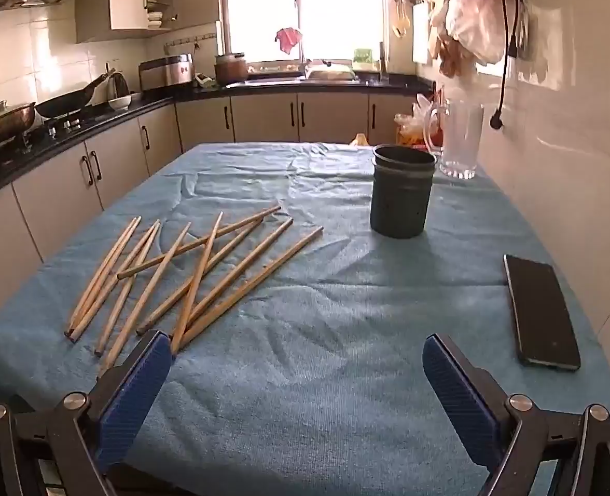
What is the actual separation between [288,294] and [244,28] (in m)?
2.25

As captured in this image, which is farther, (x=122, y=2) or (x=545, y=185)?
(x=122, y=2)

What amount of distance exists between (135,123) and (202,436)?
1517 millimetres

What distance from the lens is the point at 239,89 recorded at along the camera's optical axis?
1.53m

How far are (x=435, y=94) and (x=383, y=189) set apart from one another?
128.4 centimetres

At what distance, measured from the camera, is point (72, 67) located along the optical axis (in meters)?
1.25

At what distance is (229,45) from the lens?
190.6cm

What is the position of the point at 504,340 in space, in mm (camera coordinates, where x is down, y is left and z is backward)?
(85, -182, -240)

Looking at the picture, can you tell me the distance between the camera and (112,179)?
119.3cm

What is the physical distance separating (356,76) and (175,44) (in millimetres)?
1356

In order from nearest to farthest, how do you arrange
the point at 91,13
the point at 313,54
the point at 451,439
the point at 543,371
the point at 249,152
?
the point at 451,439 → the point at 543,371 → the point at 249,152 → the point at 91,13 → the point at 313,54

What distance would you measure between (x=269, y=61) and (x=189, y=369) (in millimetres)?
2223

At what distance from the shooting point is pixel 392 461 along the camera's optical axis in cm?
16.3

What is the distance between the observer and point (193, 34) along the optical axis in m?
1.79

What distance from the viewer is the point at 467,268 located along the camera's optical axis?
0.33m

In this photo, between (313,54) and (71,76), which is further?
(313,54)

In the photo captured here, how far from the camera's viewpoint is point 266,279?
32.6 cm

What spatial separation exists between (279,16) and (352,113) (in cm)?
102.3

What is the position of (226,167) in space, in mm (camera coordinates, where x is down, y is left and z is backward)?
(-161, 157, -611)

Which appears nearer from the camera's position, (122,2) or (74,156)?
(74,156)

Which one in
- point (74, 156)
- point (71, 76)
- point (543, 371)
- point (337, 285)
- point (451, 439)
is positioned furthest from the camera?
point (71, 76)

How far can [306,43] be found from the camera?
184.0 cm

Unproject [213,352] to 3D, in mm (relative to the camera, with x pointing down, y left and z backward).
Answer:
(86, 74, -243)
